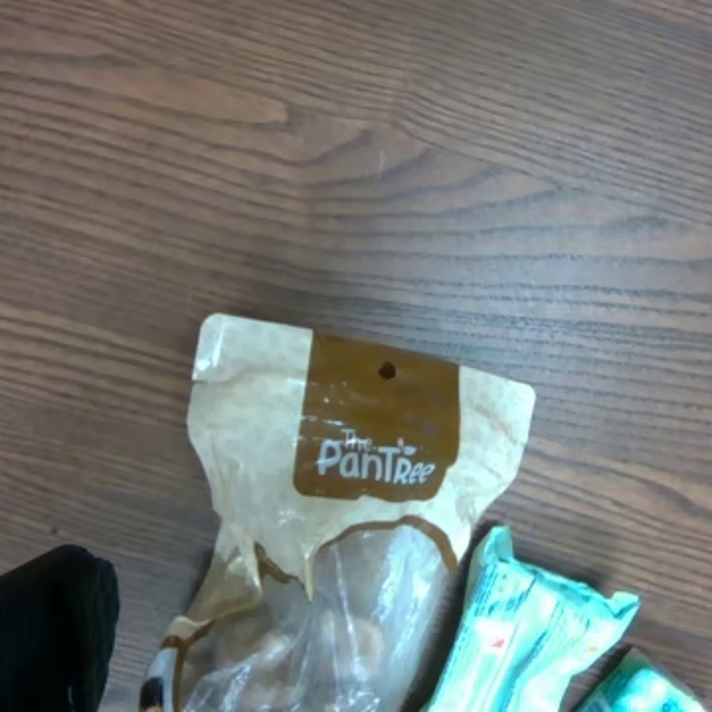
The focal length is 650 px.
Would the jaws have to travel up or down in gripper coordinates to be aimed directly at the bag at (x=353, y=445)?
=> Down
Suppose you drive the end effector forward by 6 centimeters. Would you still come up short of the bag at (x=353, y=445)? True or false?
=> True
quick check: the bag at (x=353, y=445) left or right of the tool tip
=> Left
